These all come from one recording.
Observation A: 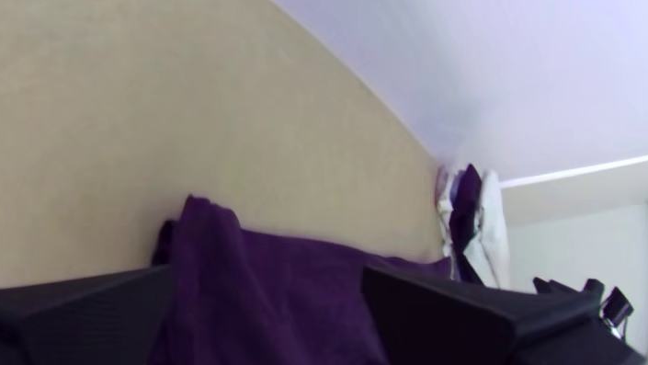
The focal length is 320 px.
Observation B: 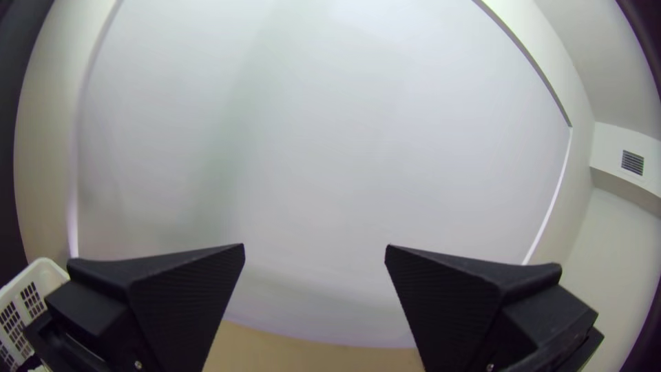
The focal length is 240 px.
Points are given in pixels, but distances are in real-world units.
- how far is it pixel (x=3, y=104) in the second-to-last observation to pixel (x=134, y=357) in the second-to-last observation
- 0.18 metres
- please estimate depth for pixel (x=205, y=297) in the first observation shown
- 0.21 metres
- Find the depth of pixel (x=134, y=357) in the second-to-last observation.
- 0.07 metres
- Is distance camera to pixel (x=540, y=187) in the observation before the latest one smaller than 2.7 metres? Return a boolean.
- true
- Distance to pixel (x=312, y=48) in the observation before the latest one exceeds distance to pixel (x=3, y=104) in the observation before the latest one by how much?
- 0.29 metres
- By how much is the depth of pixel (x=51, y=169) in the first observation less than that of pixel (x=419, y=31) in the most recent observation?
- 0.35 metres
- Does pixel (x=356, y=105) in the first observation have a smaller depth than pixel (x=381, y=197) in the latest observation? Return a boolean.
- true
